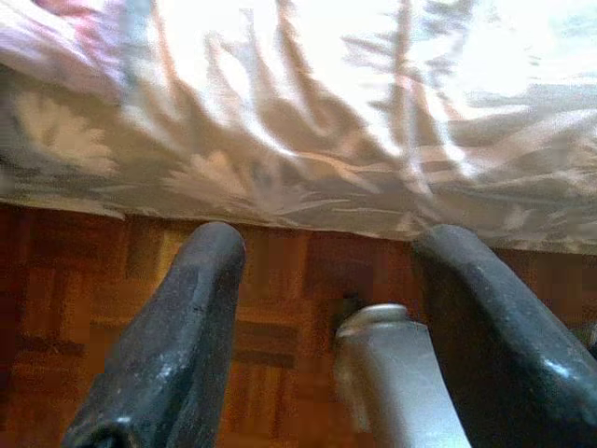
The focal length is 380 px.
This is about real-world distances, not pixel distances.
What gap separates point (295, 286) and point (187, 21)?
0.543 meters

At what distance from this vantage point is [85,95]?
0.854ft

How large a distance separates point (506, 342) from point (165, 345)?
0.054m

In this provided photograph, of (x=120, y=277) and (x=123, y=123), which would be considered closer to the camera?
(x=123, y=123)

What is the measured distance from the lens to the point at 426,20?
0.253m

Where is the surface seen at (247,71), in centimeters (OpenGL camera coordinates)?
(-3.4, 10.5, -25.8)

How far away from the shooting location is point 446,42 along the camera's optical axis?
10.05 inches

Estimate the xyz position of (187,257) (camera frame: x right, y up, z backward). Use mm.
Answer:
(-23, -7, -79)

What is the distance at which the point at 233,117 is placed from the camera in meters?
0.267

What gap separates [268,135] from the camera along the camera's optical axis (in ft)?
0.893

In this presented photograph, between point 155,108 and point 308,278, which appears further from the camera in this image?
point 308,278

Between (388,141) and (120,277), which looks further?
(120,277)

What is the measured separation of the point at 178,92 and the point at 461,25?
20.0 cm

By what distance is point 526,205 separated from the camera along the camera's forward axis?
299 millimetres

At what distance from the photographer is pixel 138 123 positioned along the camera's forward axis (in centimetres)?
27.3

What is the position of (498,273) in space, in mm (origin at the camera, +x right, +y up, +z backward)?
(39, -10, -72)

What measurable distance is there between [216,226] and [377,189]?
21.0 cm

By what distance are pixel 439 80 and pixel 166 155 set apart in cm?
20.7

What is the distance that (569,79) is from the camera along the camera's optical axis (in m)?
0.256

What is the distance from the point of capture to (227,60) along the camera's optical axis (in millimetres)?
257

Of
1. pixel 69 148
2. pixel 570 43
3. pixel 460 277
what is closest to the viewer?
pixel 460 277

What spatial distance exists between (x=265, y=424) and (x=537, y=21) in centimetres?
74.5

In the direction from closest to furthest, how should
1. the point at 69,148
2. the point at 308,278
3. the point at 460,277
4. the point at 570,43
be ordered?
the point at 460,277
the point at 570,43
the point at 69,148
the point at 308,278
